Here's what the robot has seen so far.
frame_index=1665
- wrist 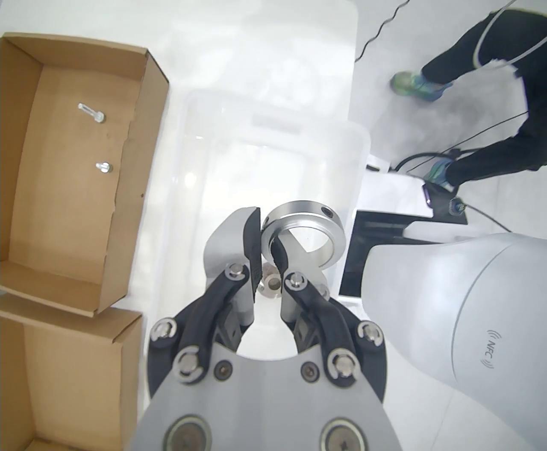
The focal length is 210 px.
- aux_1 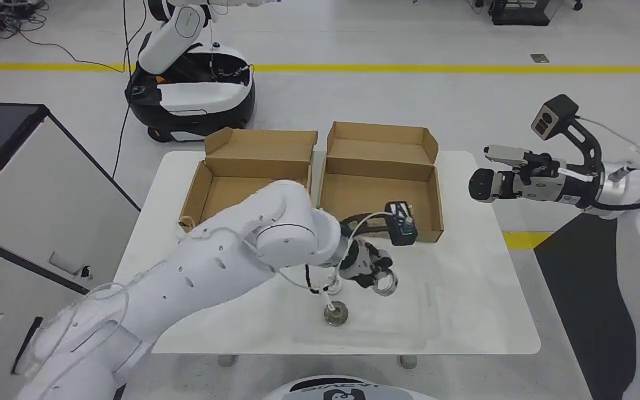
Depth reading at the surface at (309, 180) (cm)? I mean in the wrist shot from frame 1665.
30.7
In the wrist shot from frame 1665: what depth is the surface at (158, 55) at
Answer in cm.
27.7
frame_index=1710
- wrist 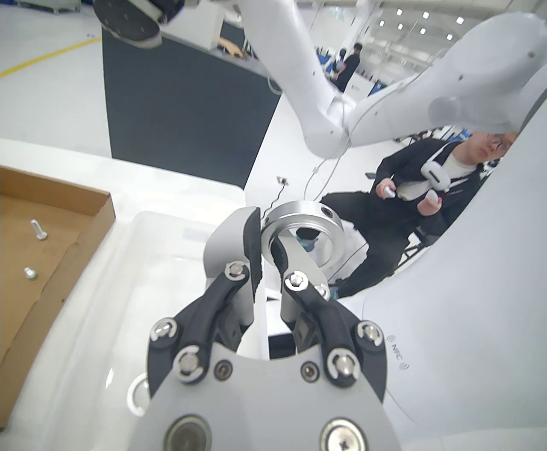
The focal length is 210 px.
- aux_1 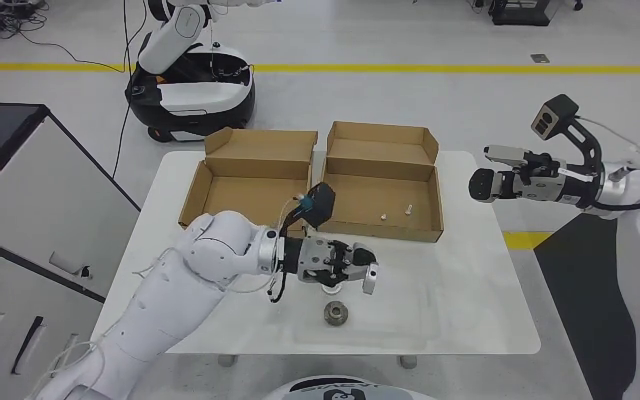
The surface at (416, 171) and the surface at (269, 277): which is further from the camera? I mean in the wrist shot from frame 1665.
surface at (416, 171)
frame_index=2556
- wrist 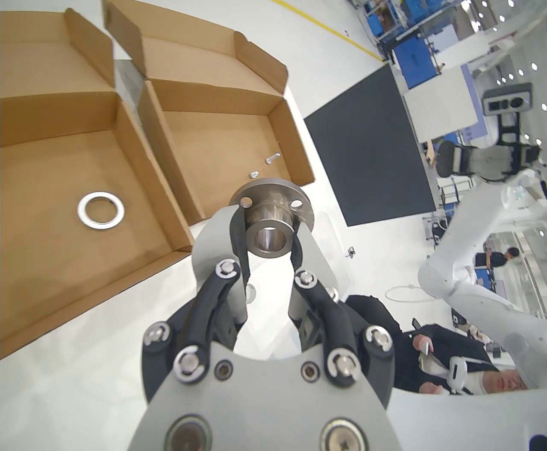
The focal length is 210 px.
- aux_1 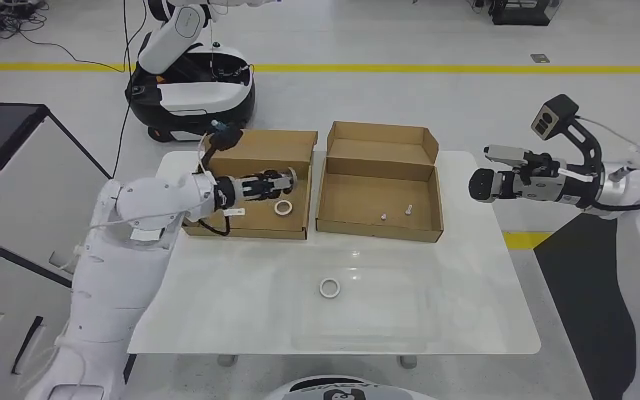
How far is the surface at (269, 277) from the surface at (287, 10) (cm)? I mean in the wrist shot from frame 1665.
39.6
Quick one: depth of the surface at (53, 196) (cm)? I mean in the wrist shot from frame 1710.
32.6
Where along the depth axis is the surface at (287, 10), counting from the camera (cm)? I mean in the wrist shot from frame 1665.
28.3
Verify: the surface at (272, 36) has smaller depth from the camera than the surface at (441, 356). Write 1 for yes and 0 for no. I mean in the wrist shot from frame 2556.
0
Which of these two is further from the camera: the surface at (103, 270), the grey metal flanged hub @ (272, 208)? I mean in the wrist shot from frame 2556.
surface at (103, 270)
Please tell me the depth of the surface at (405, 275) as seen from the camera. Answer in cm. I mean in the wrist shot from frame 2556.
340.9
